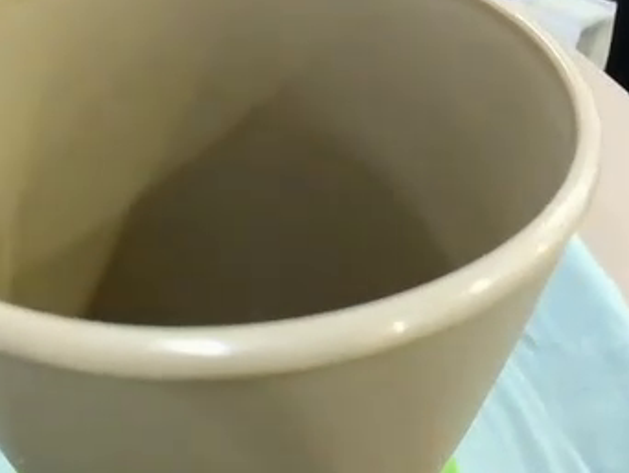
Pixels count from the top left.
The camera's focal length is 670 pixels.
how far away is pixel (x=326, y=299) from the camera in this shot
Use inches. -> roughly 5.3 inches
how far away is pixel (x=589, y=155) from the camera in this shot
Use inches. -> roughly 2.5 inches
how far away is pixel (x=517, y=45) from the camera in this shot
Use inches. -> roughly 3.3 inches
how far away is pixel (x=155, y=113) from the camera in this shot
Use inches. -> roughly 4.3 inches
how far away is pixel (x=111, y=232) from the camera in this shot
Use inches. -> roughly 4.6 inches
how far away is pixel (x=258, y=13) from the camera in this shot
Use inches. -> roughly 4.1 inches
